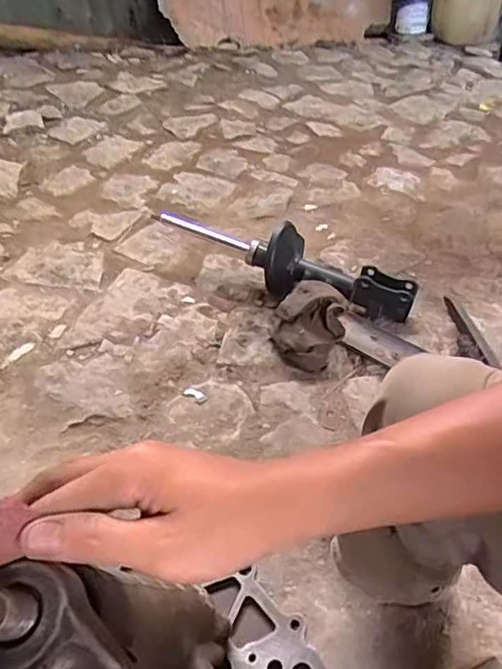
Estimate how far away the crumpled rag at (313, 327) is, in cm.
106.1
